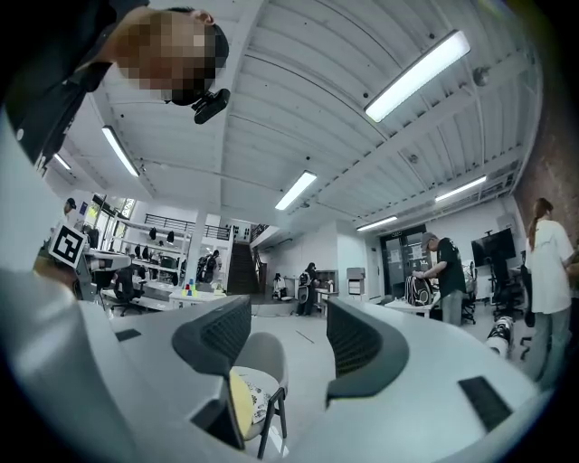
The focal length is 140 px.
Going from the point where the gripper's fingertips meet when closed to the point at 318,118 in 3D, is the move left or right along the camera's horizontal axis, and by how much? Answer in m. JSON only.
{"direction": "right", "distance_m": 0.387}

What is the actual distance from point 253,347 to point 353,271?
129.23 inches

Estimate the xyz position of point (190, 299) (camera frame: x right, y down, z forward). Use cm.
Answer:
(-126.1, 90.8, 143.5)

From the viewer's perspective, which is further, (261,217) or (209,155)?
(261,217)

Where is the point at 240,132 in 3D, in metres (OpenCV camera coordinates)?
(-0.652, -1.340, 1.584)

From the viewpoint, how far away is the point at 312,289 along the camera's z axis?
3.754 m

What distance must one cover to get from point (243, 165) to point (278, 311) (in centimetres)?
380.0

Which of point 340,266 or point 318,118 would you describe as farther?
point 340,266

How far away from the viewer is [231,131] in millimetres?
1555

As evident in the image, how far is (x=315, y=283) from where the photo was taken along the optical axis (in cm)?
386.9

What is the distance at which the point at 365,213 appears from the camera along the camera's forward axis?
3.760 m

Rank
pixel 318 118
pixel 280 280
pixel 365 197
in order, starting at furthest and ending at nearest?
pixel 280 280
pixel 365 197
pixel 318 118

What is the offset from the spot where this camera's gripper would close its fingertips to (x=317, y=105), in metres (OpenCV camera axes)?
(0.340, -1.467, 1.102)

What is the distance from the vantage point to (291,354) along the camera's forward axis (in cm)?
164.7

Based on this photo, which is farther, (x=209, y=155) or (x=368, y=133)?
(x=209, y=155)

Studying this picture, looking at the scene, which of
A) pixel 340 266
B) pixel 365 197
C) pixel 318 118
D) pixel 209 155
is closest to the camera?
pixel 318 118

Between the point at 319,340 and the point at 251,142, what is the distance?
3.503m

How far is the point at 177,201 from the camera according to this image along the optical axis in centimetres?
310.5

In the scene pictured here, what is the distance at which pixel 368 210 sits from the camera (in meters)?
3.532

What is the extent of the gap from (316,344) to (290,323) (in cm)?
116.9

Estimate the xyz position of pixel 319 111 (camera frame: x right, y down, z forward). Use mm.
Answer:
(376, -1387, 1280)

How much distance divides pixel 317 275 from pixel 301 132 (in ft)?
12.665

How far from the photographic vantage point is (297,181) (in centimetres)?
194.7

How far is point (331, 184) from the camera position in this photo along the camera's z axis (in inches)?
100.22

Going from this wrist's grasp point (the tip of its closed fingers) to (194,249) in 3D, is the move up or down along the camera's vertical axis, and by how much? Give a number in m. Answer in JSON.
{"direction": "down", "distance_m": 0.432}

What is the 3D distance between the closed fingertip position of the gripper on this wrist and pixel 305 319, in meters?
3.990

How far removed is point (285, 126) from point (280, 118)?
0.398ft
